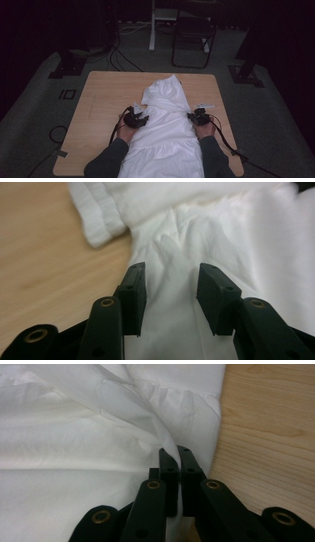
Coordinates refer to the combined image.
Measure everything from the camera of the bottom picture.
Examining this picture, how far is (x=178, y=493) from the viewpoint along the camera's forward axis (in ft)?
0.27

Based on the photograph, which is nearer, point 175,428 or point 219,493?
point 219,493

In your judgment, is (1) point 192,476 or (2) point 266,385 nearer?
(1) point 192,476

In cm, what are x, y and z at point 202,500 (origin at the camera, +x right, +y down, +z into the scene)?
(2.0, 2.1, 7.0)

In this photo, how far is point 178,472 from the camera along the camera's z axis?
3.16 inches

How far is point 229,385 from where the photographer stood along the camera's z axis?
14.4 centimetres

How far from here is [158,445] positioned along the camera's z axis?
0.360 ft

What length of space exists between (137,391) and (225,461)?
0.10 m

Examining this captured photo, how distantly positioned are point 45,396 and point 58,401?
20mm

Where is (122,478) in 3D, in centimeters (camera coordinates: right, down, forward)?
(-2.2, 1.6, 10.5)

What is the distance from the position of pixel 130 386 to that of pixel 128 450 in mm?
69

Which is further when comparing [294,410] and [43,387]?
[43,387]

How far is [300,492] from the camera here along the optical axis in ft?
0.32

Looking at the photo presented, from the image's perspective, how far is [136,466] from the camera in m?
0.11

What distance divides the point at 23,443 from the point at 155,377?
4.98 inches

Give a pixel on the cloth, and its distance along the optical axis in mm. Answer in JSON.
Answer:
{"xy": [74, 438], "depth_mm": 124}

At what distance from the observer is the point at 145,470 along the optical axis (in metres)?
0.10

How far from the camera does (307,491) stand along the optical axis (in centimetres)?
9.5
